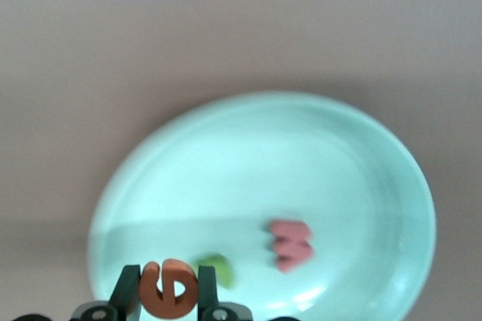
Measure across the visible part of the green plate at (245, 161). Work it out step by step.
Physical span ≈ 18.7 cm
Edges: (114, 174), (433, 249)
Span in the image = √((433 − 114)² + (249 − 174)²) = 328 px
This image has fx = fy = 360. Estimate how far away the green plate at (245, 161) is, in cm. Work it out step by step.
Depth = focal length × physical span ÷ span in the image = 360 × 18.7 ÷ 328 = 20.5 cm
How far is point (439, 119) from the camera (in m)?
0.21
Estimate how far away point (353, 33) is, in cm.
19.2
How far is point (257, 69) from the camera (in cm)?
19.5
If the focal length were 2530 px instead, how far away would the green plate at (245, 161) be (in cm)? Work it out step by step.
Depth = focal length × physical span ÷ span in the image = 2530 × 18.7 ÷ 328 = 144.2 cm
